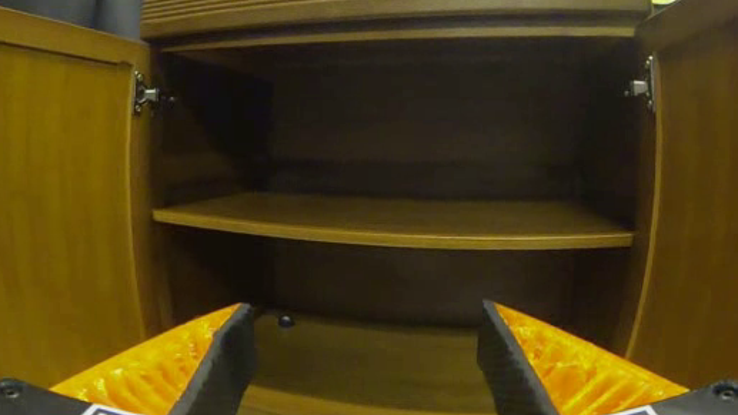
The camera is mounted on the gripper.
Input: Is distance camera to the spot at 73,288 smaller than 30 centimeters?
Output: no
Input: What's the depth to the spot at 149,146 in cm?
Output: 48.0 centimeters
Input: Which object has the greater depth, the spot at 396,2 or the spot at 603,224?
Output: the spot at 603,224
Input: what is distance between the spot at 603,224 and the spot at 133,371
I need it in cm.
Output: 47.6 centimeters
